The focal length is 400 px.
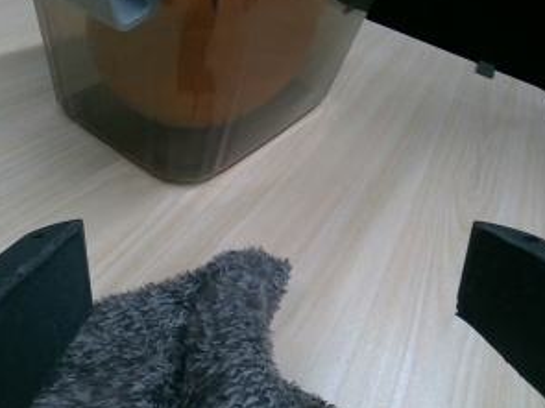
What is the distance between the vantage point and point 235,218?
8.89 inches

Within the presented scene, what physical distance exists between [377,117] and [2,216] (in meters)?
0.294

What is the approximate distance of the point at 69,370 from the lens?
0.400ft

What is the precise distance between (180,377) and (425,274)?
157 millimetres

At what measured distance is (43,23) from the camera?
0.211 metres

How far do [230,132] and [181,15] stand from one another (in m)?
0.076

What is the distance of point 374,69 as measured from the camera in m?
0.435

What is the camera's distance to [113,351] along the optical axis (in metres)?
0.134

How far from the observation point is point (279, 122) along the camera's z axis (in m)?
0.287

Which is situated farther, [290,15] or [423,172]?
[423,172]

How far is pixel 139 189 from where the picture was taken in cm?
22.3

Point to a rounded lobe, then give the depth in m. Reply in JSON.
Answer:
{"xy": [235, 292], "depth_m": 0.146}

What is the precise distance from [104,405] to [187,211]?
0.119 metres

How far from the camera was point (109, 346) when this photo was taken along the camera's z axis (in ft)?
0.444

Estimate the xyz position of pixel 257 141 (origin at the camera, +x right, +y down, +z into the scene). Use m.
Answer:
(-0.011, -0.042, 0.270)

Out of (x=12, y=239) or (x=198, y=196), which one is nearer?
(x=12, y=239)

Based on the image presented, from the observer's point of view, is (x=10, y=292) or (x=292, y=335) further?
(x=292, y=335)

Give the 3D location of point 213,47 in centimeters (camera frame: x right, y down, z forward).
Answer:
(-2.6, -6.9, 17.5)
